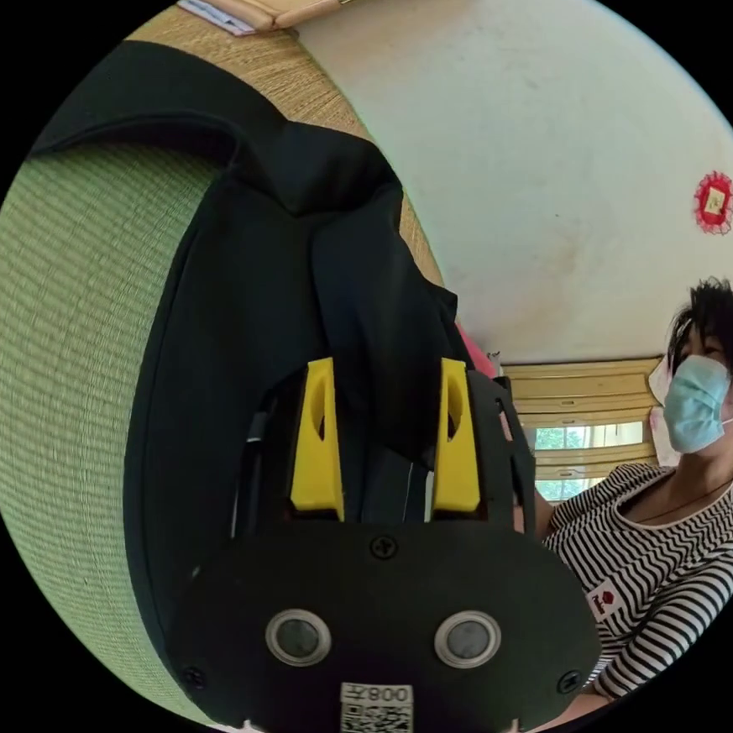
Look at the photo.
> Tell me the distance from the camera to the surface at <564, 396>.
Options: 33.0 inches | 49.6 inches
49.6 inches
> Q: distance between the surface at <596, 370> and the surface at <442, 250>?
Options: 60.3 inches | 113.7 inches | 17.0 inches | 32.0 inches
60.3 inches
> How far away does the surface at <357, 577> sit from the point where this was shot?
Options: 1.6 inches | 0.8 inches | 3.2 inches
1.6 inches
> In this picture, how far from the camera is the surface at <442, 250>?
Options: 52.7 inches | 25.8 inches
25.8 inches
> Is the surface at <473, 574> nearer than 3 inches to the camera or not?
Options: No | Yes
Yes
